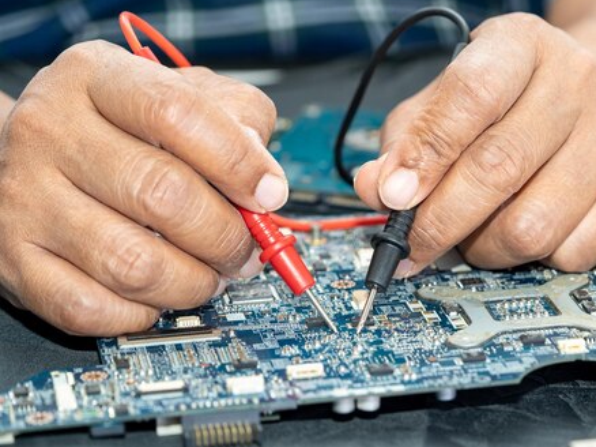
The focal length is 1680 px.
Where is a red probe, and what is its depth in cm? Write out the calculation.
Pixel: (255, 221)
Edges: (127, 11), (334, 330)
Apparent size = sqrt((334 - 127)^2 + (330 - 11)^2) = 380 px
Real size: about 13.9 cm
Distance = focal length * real size / apparent size = 1680 * 13.9 / 380 = 61.5 cm
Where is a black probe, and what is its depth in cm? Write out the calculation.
Pixel: (398, 220)
Edges: (359, 331), (414, 12)
Apparent size = sqrt((414 - 359)^2 + (331 - 12)^2) = 324 px
Real size: about 12.0 cm
Distance = focal length * real size / apparent size = 1680 * 12.0 / 324 = 62.2 cm
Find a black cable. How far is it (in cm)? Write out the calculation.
Pixel: (378, 60)
Edges: (335, 166), (441, 7)
Apparent size = sqrt((441 - 335)^2 + (166 - 7)^2) = 191 px
Real size: about 8.1 cm
Distance = focal length * real size / apparent size = 1680 * 8.1 / 191 = 71.2 cm
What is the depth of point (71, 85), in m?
0.62
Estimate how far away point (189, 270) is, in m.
0.61
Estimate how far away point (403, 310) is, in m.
0.62
